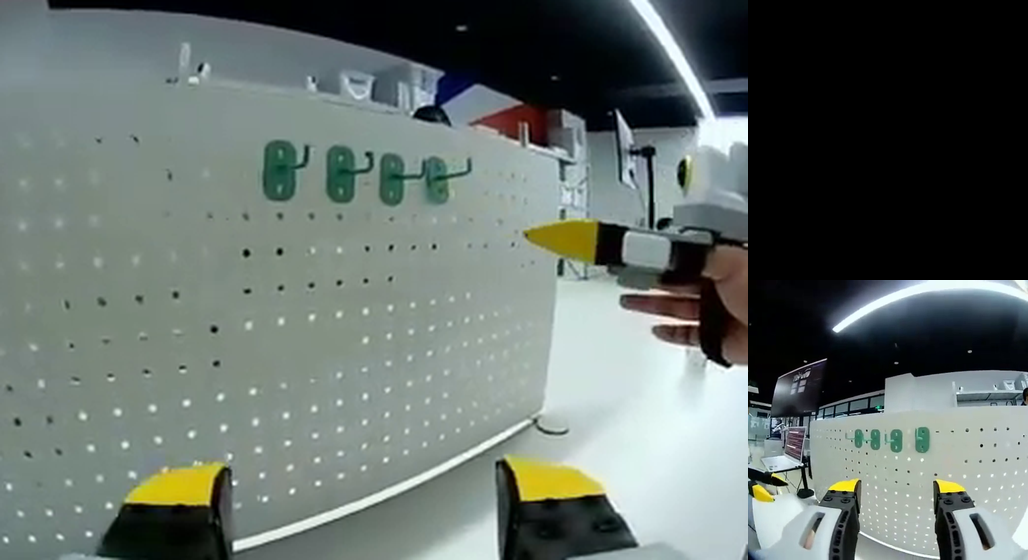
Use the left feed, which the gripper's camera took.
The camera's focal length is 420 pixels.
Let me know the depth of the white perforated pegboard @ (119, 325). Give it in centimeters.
23.1cm
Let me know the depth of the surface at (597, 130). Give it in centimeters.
465.3cm
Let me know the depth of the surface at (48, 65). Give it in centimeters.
174.6cm
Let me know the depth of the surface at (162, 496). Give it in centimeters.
8.1cm
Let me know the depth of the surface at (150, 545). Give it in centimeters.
6.2cm
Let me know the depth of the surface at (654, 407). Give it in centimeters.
54.3cm
